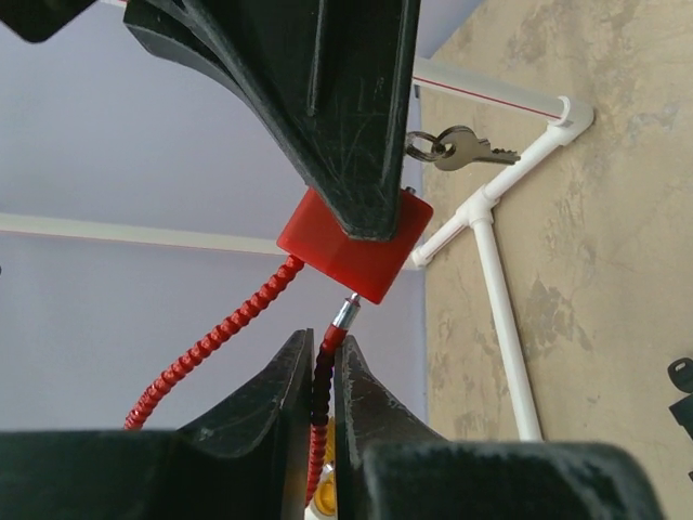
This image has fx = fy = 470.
| point (641, 74) z distance from camera | 484 mm |
| distance between point (120, 134) and point (641, 74) | 687 mm |
| Euclidean distance point (630, 203) to point (107, 91) | 723 mm |
| point (182, 269) → point (430, 473) length | 709 mm |
